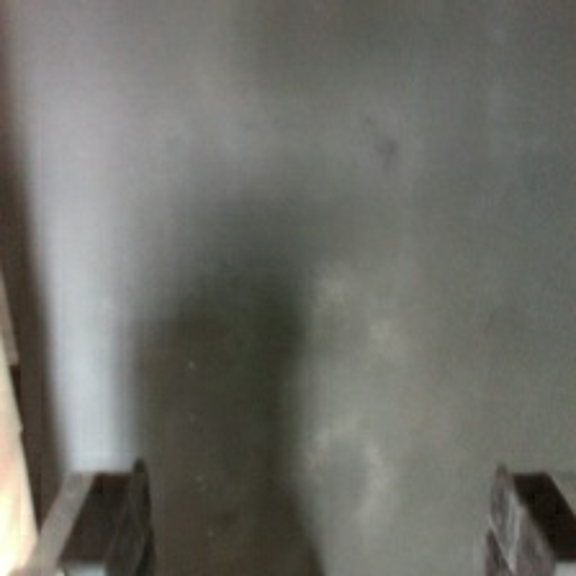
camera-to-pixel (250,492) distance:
157 mm.
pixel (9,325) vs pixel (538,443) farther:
Pixel (538,443).
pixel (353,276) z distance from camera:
139 mm.
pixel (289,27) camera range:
117 mm.
